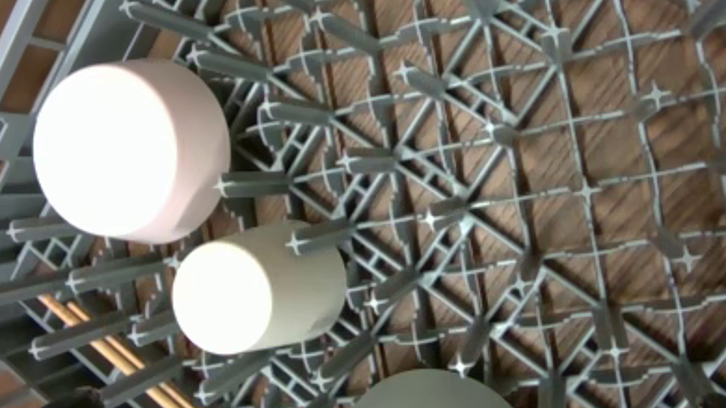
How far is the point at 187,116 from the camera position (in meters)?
0.355

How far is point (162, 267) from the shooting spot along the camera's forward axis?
443 mm

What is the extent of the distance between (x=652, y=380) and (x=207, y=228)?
0.994 ft

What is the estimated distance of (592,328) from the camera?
345 mm

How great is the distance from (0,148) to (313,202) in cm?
20.7

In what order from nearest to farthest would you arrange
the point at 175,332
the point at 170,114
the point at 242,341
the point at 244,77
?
the point at 242,341 → the point at 170,114 → the point at 244,77 → the point at 175,332

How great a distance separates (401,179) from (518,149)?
74 millimetres

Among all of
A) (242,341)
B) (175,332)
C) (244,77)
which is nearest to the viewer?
(242,341)

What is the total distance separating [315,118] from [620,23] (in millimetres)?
189

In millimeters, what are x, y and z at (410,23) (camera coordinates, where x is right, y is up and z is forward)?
(29, 110, 365)

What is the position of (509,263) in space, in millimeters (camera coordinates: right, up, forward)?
(89, -36, 361)

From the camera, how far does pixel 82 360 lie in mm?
467

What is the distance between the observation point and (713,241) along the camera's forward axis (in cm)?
32.5

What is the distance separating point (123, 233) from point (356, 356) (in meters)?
0.157

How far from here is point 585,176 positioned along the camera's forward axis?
34.7cm

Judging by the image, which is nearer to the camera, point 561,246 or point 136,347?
point 561,246

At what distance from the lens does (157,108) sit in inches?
13.59

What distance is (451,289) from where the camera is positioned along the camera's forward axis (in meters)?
0.375

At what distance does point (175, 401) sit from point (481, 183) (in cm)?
25.7

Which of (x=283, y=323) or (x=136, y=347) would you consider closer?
(x=283, y=323)

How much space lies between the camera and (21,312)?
1.571ft

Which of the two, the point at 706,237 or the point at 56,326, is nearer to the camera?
the point at 706,237

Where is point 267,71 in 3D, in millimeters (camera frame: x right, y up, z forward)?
(-62, 86, 396)
